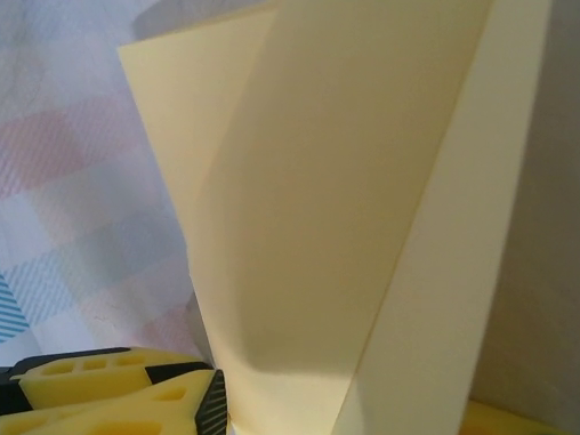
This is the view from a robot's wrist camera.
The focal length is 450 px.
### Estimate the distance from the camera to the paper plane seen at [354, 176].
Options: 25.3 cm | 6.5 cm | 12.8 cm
6.5 cm

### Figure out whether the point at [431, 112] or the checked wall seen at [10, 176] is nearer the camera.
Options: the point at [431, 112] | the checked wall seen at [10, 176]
the point at [431, 112]

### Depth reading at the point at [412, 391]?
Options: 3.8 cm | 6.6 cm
6.6 cm

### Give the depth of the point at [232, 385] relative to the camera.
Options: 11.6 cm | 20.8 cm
11.6 cm

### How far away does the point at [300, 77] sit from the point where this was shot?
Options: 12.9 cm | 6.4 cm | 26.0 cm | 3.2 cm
6.4 cm

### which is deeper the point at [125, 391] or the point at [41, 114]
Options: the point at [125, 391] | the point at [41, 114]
the point at [41, 114]

